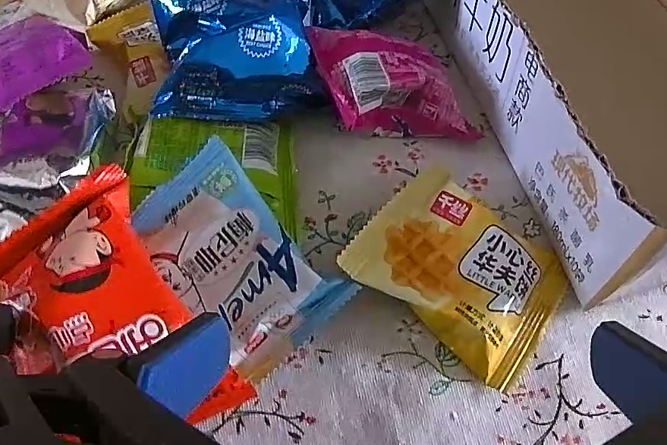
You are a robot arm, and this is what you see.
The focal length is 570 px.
<question>If the robot picked up the yellow waffle packet at pixel [437, 249], which horizontal direction would it need to carry it to reach the cardboard box at pixel [640, 95]?</question>
<answer>Right</answer>
<question>To bring the green packet at pixel [168, 143] to the yellow waffle packet at pixel [437, 249], is the motion to the right or to the left in the image?</question>
<answer>Right</answer>
<question>The pink packet at pixel [387, 84] doesn't move. Which way, right or left, does the green packet at pixel [168, 143] need to travel in the image to reach it?</question>
<answer>Right</answer>
<question>Which vertical direction in the image is the green packet at pixel [168, 143] from the yellow waffle packet at pixel [437, 249]? Answer up or down.</question>
<answer>Up</answer>
<question>vertically in the picture, does the yellow waffle packet at pixel [437, 249] go down or up to reach the cardboard box at pixel [640, 95]?</question>
<answer>Up</answer>
<question>in the photo, does the yellow waffle packet at pixel [437, 249] have to go down or up to get to the pink packet at pixel [387, 84]?</question>
<answer>Up</answer>
<question>Is the yellow waffle packet at pixel [437, 249] thinner than 10 centimetres in width?</question>
<answer>Yes</answer>
